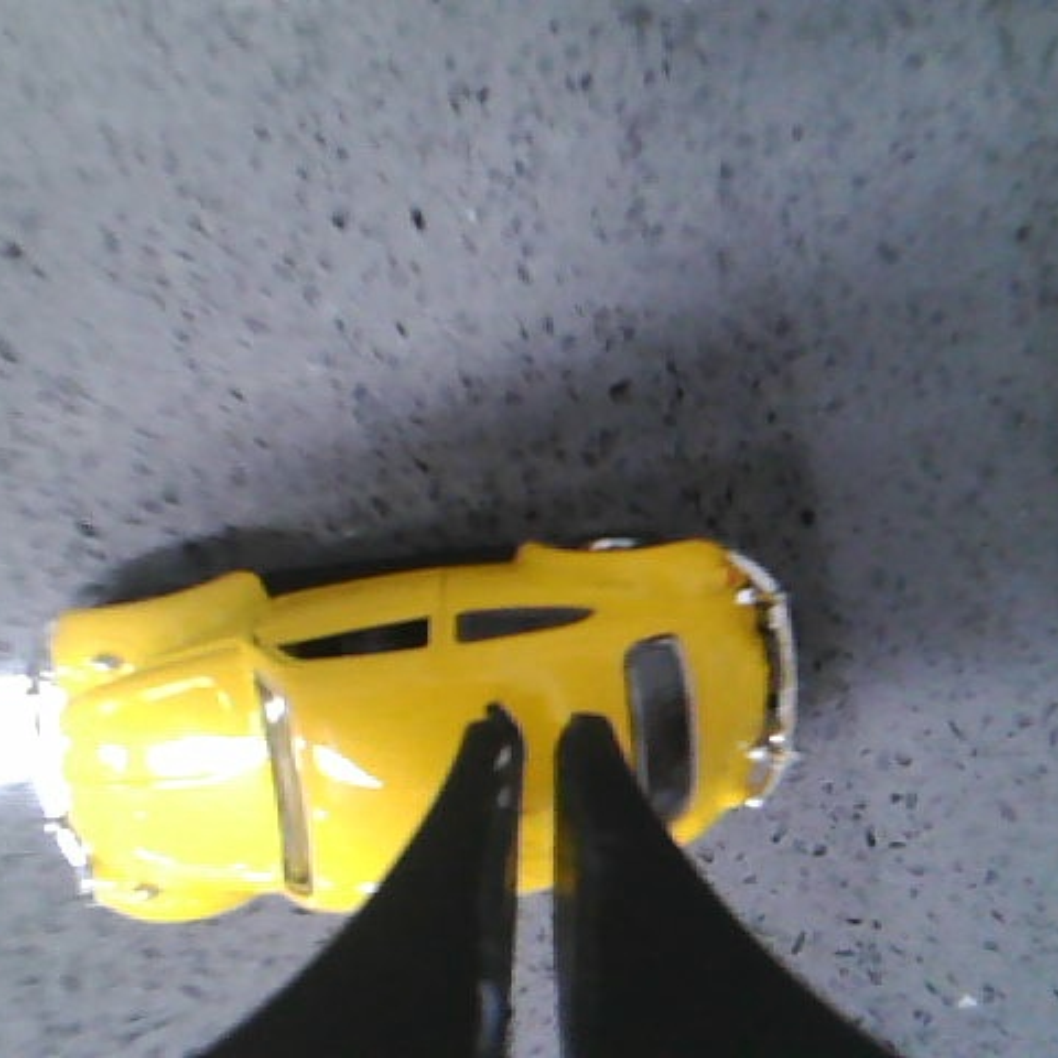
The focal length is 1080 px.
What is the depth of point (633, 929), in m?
0.075
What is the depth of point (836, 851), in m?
0.181
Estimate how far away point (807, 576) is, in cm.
17.5
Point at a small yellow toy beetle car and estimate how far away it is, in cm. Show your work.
Position in the image: (245, 743)
Opposite edges: (44, 766), (793, 689)
Size in pixels = √((793 − 44)² + (766 − 689)²) = 753 px
Real size ≈ 10.4 cm
Depth = focal length × real size ÷ size in pixels = 1080 × 10.4 ÷ 753 = 14.9 cm
